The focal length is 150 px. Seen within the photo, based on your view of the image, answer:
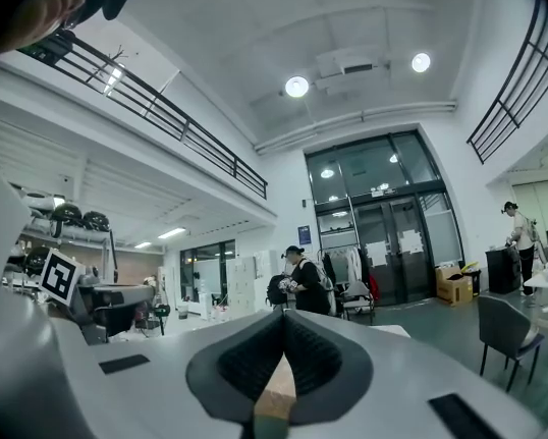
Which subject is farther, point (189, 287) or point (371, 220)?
point (189, 287)

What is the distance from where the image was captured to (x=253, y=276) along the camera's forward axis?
3647 mm

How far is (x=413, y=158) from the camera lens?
3308 millimetres

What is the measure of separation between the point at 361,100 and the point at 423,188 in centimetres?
314.5

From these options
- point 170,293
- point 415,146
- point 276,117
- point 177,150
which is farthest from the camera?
point 170,293

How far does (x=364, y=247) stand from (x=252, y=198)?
286.2 centimetres

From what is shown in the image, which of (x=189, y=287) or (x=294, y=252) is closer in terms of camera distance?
(x=294, y=252)

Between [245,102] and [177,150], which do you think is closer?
[177,150]

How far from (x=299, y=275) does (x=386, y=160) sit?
4105 mm

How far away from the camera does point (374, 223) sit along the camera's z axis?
3375 millimetres

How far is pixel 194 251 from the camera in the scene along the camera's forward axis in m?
5.829

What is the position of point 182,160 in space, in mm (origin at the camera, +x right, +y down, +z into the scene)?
(-1270, -840, 1965)

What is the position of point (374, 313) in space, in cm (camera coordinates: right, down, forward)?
(215.5, 198.8, 256.8)

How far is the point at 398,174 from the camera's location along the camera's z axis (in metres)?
3.410

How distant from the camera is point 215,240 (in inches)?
202.50

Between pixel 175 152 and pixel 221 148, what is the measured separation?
1.608m

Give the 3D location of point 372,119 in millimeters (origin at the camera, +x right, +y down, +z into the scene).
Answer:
(2719, -2923, 3564)

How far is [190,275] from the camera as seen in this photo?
563.6 cm

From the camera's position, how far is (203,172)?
2.261 m

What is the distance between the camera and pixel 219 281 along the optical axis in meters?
4.970

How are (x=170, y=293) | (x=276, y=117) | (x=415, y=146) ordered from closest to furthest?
(x=415, y=146), (x=276, y=117), (x=170, y=293)

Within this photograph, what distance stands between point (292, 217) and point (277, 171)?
62.13 inches

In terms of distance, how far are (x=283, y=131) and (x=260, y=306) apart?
5278mm
